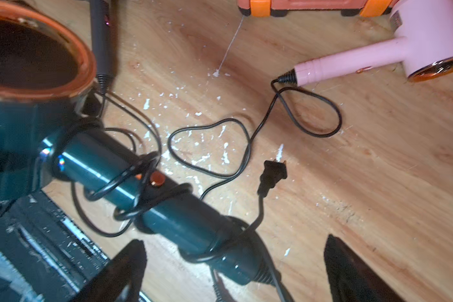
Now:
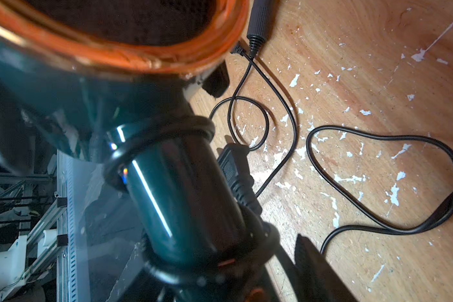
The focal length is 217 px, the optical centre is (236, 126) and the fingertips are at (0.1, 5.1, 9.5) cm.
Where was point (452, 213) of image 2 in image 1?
[250, 155]
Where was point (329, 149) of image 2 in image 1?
[184, 145]
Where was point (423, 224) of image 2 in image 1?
[241, 166]
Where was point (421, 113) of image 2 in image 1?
[226, 106]
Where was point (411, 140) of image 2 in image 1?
[225, 122]
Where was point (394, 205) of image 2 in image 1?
[227, 163]
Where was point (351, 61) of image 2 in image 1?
[182, 82]
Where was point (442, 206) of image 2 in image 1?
[245, 153]
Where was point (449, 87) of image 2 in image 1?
[233, 88]
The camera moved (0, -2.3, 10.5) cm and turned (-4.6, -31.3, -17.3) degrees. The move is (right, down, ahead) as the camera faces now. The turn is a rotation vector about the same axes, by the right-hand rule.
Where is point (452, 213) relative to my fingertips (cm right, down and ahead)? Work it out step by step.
Match in image 1: (250, 155)
Lens distortion: small
Corrected for the turn = (250, 155) rotated by (4.6, 31.3, 17.3) degrees = (375, 165)
Shift in x = 375 − 452 = -77 px
Pixels from centre = 375 − 236 = 139 px
Depth = (focal length × move right − pixels from centre × move ahead) / shift = (217 × 0 − 139 × 10.5) / (-77) = (0 − 1459.5) / (-77) = -1459.5 / (-77) = 19.0 cm
Right of the camera ≈ 19.0 cm
Down from the camera ≈ 7.2 cm
Offset = (right, down, depth) − fingertips = (19.0, 7.2, 19.0) − (0.1, 5.1, 9.5) = (18.9, 2.1, 9.5) cm
Is that point where the fingertips would close? no
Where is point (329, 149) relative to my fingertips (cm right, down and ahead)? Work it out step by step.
Match in image 1: (184, 145)
Lens distortion: small
Corrected for the turn = (184, 145) rotated by (4.6, 31.3, 17.3) degrees = (303, 129)
Shift in x = 303 − 329 = -26 px
Pixels from centre = 303 − 236 = 67 px
Depth = (focal length × move right − pixels from centre × move ahead) / shift = (217 × 0 − 67 × 10.5) / (-26) = (0 − 703.5) / (-26) = -703.5 / (-26) = 27.1 cm
Right of the camera ≈ 11.7 cm
Down from the camera ≈ 2.7 cm
Offset = (right, down, depth) − fingertips = (11.7, 2.7, 27.1) − (0.1, 5.1, 9.5) = (11.6, -2.4, 17.6) cm
Is that point where the fingertips would close? no
